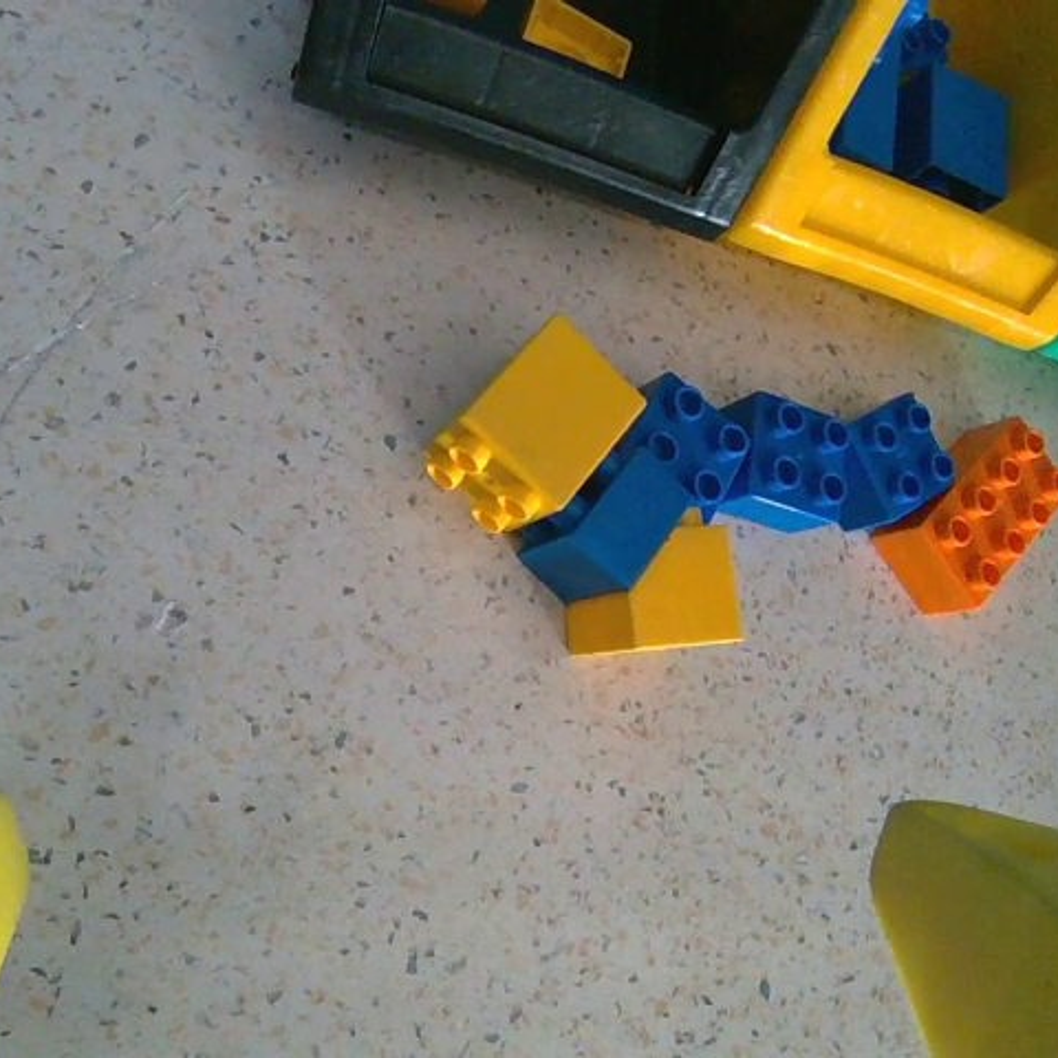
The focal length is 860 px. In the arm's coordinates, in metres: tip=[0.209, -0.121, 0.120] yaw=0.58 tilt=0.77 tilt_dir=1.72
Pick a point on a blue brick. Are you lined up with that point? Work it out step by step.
Blue brick: at (607, 530)
Where the gripper would land, going straight down: (265, 774)
Error right in the image ≈ 0.071 m
Error up in the image ≈ 0.056 m
Image right, in the arm's axes = (cos(yaw), sin(yaw)) = (cos(0.58), sin(0.58)) = (0.836, 0.548)
Image up, in the arm's axes = (-sin(yaw), cos(yaw)) = (-0.548, 0.836)
Move = error right · image right + error up · image up = 0.071 · (0.836, 0.548) + 0.056 · (-0.548, 0.836) = (0.029, 0.086) m
New position = tip + move = (0.209, -0.121) + (0.029, 0.086) = (0.238, -0.035) m
Length of the move = √(0.029² + 0.086²) = 0.091 m
Lined up (within 0.02 m)? 0.091 ≥ 0.02, so no
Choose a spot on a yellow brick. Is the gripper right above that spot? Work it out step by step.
Yellow brick: at (545, 419)
Where the gripper would land, going straight down: (265, 774)
Error right in the image ≈ 0.055 m
Error up in the image ≈ 0.081 m
Image right, in the arm's axes = (cos(yaw), sin(yaw)) = (cos(0.58), sin(0.58)) = (0.836, 0.548)
Image up, in the arm's axes = (-sin(yaw), cos(yaw)) = (-0.548, 0.836)
Move = error right · image right + error up · image up = 0.055 · (0.836, 0.548) + 0.081 · (-0.548, 0.836) = (0.002, 0.098) m
New position = tip + move = (0.209, -0.121) + (0.002, 0.098) = (0.211, -0.023) m
Length of the move = √(0.002² + 0.098²) = 0.098 m
Lined up (within 0.02 m)? 0.098 ≥ 0.02, so no
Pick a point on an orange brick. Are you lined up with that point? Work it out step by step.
Orange brick: at (979, 512)
Where the gripper would land, going straight down: (265, 774)
Error right in the image ≈ 0.205 m
Error up in the image ≈ 0.074 m
Image right, in the arm's axes = (cos(yaw), sin(yaw)) = (cos(0.58), sin(0.58)) = (0.836, 0.548)
Image up, in the arm's axes = (-sin(yaw), cos(yaw)) = (-0.548, 0.836)
Move = error right · image right + error up · image up = 0.205 · (0.836, 0.548) + 0.074 · (-0.548, 0.836) = (0.131, 0.174) m
New position = tip + move = (0.209, -0.121) + (0.131, 0.174) = (0.340, 0.053) m
Length of the move = √(0.131² + 0.174²) = 0.218 m
Lined up (within 0.02 m)? 0.218 ≥ 0.02, so no
